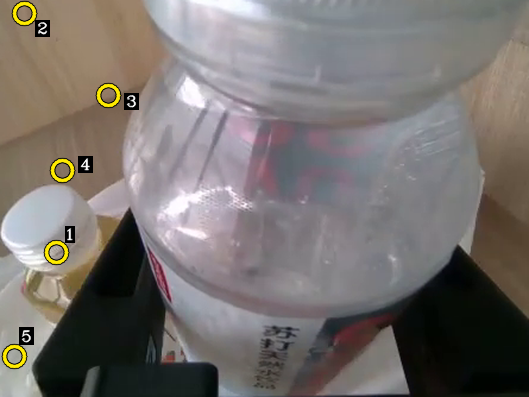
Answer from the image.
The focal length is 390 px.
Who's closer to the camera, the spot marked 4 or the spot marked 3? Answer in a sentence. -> The spot marked 4 is nearer.
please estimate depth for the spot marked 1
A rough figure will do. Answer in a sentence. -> The spot marked 1 sits about 16 centimeters away.
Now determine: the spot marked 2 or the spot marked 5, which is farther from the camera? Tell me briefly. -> Probably the spot marked 2.
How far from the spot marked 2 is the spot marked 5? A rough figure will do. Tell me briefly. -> Just about 44 centimeters.
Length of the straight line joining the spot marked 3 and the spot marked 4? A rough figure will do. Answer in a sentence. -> I'd say 16 centimeters.
